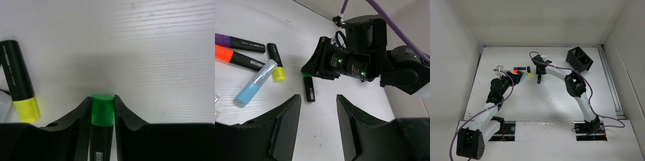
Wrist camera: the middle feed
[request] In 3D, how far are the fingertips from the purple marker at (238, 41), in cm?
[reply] 24.3
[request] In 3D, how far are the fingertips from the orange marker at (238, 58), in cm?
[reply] 21.6
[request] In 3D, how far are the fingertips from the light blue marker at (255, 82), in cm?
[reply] 17.8
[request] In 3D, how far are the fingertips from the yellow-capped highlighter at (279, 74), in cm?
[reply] 20.0
